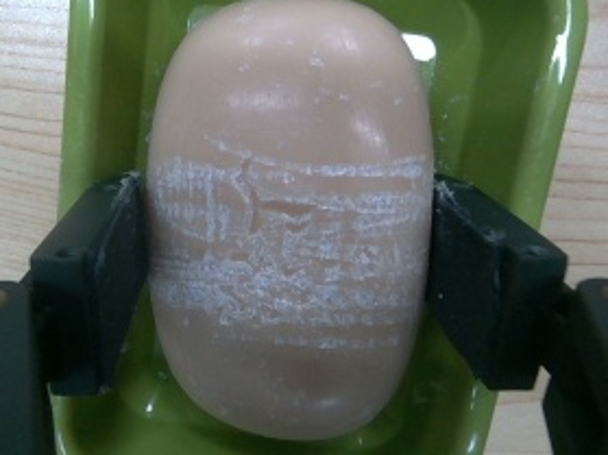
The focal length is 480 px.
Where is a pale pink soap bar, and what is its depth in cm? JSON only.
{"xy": [290, 249], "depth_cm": 7.7}
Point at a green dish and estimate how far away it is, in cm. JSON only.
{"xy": [550, 40], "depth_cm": 8.5}
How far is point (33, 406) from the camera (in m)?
0.048
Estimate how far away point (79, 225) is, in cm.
7.1
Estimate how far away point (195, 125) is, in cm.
7.5
